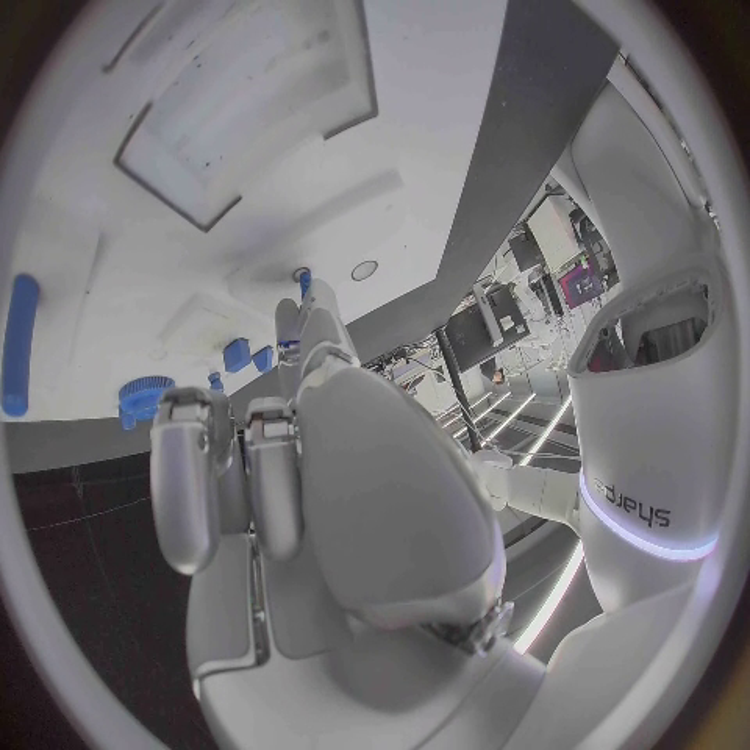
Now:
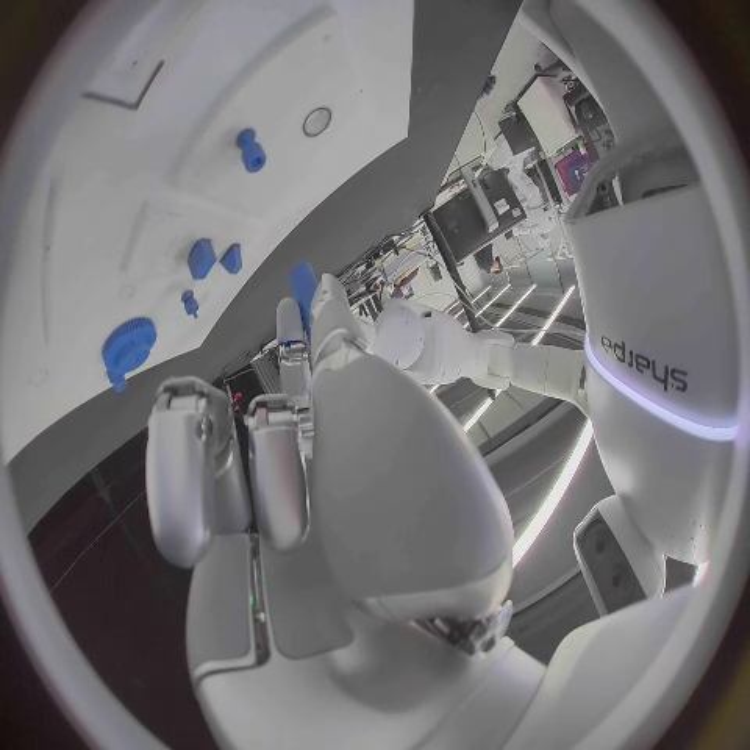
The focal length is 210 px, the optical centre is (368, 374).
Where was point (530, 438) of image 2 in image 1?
[523, 548]
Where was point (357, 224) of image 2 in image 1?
[376, 339]
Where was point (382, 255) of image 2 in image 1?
[392, 361]
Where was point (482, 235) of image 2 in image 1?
[486, 348]
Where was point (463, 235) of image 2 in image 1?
[469, 347]
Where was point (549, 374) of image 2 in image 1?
[544, 496]
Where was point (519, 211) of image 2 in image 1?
[523, 328]
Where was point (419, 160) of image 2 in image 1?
[441, 293]
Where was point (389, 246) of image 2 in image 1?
[401, 354]
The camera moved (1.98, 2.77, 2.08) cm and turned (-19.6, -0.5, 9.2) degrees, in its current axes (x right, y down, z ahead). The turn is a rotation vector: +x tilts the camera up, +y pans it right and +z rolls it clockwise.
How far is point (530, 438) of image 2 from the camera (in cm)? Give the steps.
In image 1: (523, 548)
Lens distortion: too large to triangulate
Depth by eye ≈ 268.0 cm
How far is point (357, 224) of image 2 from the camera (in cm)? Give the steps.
In image 1: (376, 339)
Lens distortion: too large to triangulate
Depth by eye ≈ 34.4 cm
